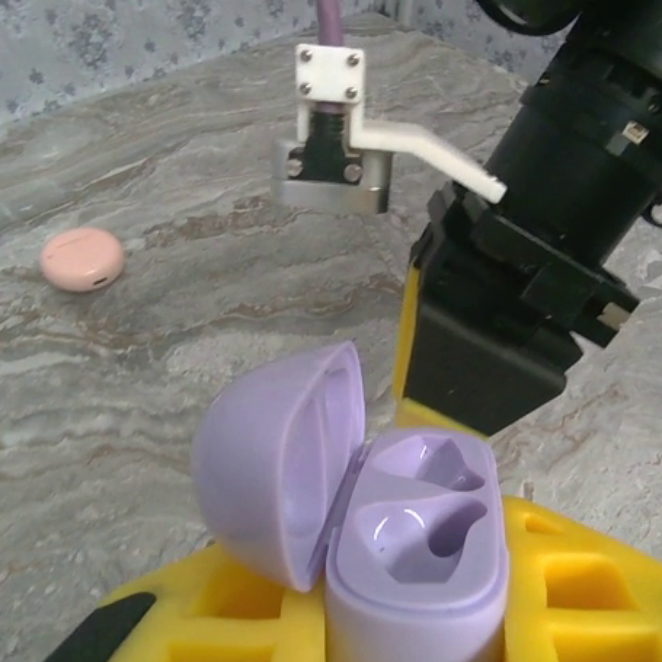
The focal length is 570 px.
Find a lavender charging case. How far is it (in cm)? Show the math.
Pixel: (396, 515)
Opposite edges: (200, 506), (501, 506)
Size in the image = 501 - 200 = 301 px
Physical size ~ 3.4 cm
Distance from the camera = focal length * physical size / size in the image = 570 * 3.4 / 301 = 6.4 cm
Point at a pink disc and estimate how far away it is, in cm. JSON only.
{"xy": [83, 258], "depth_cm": 35.8}
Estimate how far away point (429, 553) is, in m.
0.063
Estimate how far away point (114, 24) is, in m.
0.528
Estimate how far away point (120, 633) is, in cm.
5.6
